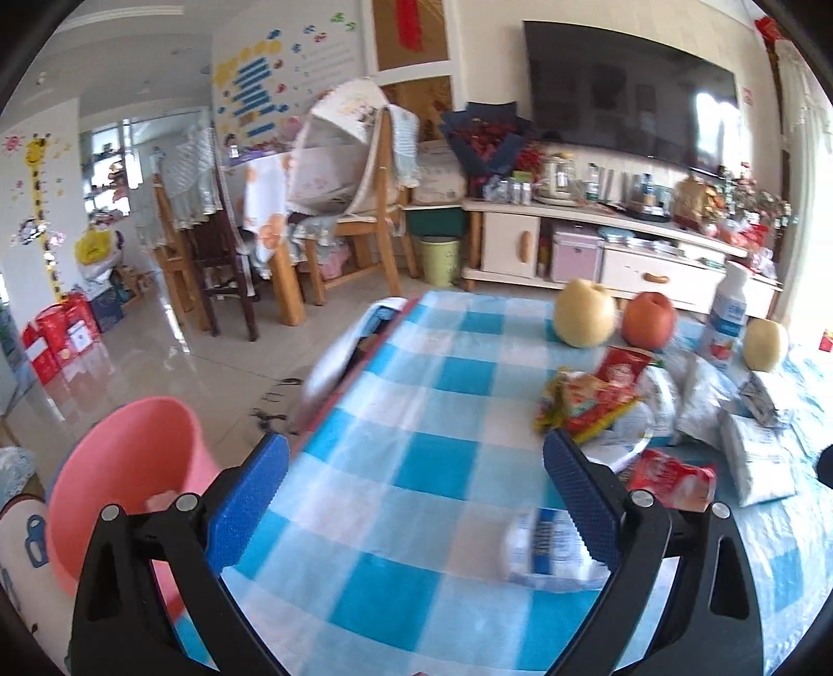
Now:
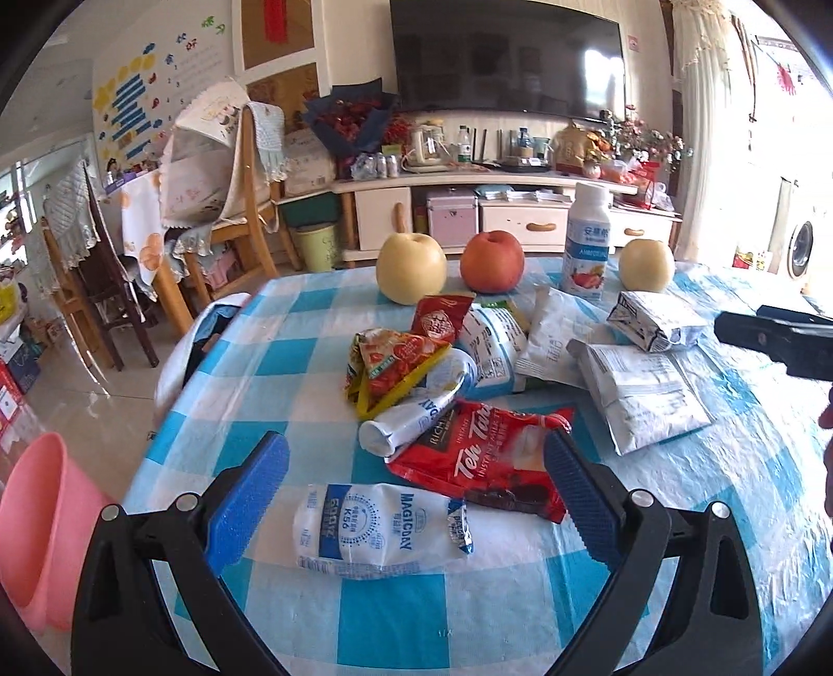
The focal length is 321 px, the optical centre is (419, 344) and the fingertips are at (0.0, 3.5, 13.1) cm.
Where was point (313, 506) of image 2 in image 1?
[525, 526]
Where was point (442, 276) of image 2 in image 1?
[611, 326]
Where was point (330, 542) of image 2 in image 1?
[543, 559]
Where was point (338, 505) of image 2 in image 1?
[549, 528]
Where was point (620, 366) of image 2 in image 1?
[747, 435]
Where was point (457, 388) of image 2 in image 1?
[648, 437]
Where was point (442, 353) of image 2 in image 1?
[631, 404]
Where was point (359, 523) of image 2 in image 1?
[568, 544]
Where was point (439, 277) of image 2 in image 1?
[609, 327]
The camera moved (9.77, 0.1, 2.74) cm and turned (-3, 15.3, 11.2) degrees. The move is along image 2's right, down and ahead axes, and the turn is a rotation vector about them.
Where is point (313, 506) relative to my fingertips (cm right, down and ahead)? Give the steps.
In image 1: (525, 526)
Lens distortion: too large to triangulate
Depth ≈ 15.8 cm
Right of the camera ≈ -6.0 cm
Down from the camera ≈ 9.2 cm
Offset = (right, down, depth) - fingertips = (-6.0, 9.2, 15.8) - (0.0, 3.5, 13.1) = (-6.0, 5.7, 2.7) cm
If I closed now, would that point be between the fingertips? no
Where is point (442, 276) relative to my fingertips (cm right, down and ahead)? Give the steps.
In image 1: (611, 326)
Lens distortion: too large to triangulate
Depth ≈ 34.7 cm
Right of the camera = (x - centre x) * depth / focal length = (442 - 419) * 34.7 / 321 = 2.5 cm
Down from the camera = (y - centre y) * depth / focal length = (276 - 344) * 34.7 / 321 = -7.4 cm
Offset = (right, down, depth) - fingertips = (2.5, -7.4, 34.7) - (0.0, 3.5, 13.1) = (2.5, -10.9, 21.6) cm
If I closed now, would that point be between the fingertips? no
